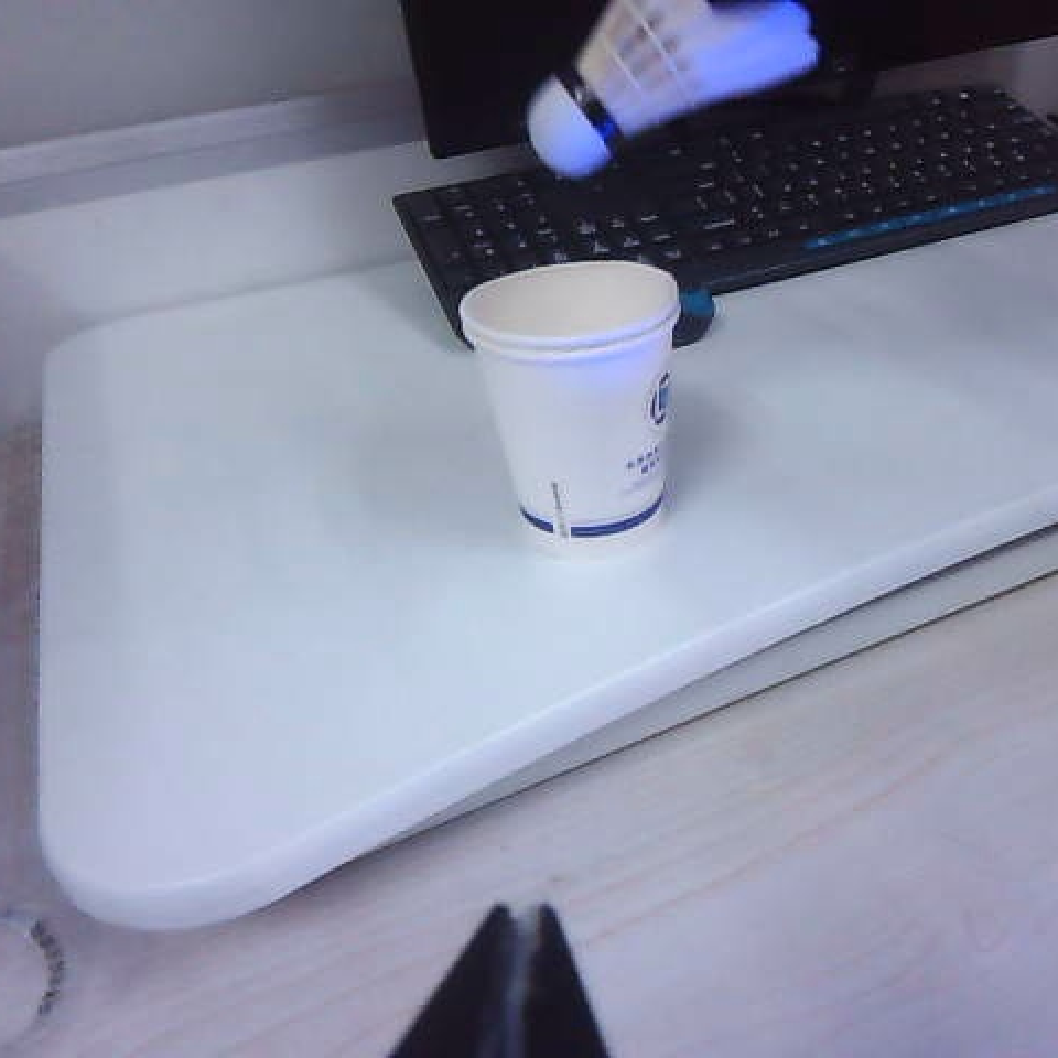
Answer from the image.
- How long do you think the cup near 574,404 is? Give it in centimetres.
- My estimate is 9.6 cm.
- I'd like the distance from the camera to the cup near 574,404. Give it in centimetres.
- That's 32.3 cm.
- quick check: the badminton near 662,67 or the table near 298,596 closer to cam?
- It's the badminton.
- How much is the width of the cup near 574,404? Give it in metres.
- Something like 0.061 m.
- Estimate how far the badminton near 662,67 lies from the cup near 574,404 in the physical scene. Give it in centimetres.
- 10.6 cm or so.
